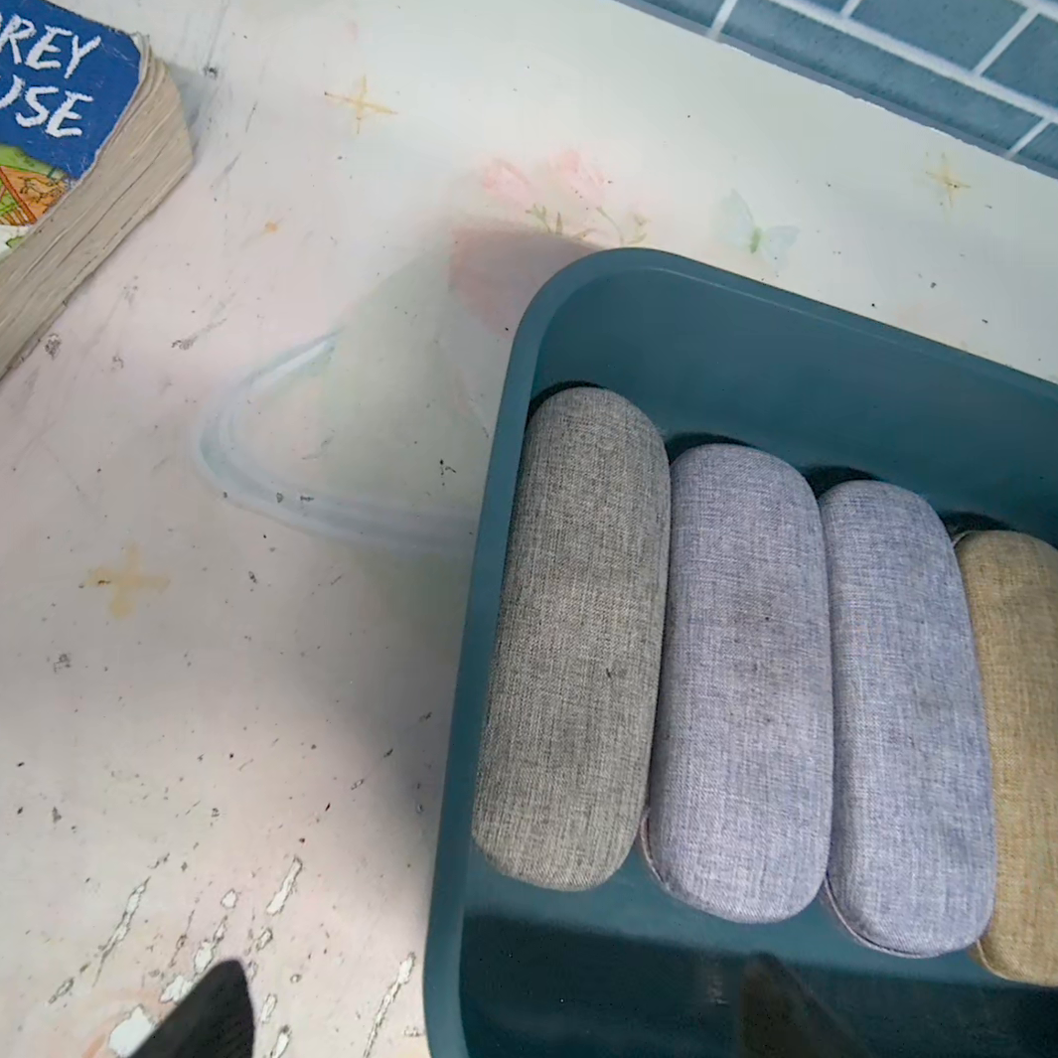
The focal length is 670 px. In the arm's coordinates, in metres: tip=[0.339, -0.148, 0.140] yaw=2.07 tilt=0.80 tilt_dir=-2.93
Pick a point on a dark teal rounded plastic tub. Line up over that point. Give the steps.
Dark teal rounded plastic tub: pixel (578, 989)
Spot straight below the gripper: (426, 899)
Error right in the picture ≈ 0.064 m
Error up in the picture ≈ -0.037 m
Picture right, in the arm's axes = (cos(yaw), sin(yaw)) = (cos(2.07), sin(2.07)) = (-0.479, 0.878)
Picture up, in the arm's axes = (-sin(yaw), cos(yaw)) = (-0.878, -0.479)
Move = error right · picture right + error up · picture up = 0.064 · (-0.479, 0.878) + (-0.037) · (-0.878, -0.479) = (0.002, 0.074) m
New position = tip + move = (0.339, -0.148) + (0.002, 0.074) = (0.341, -0.074) m
Distance to move = √(0.002² + 0.074²) = 0.074 m
Already lined up (within 0.02 m)? 0.074 ≥ 0.02, so no
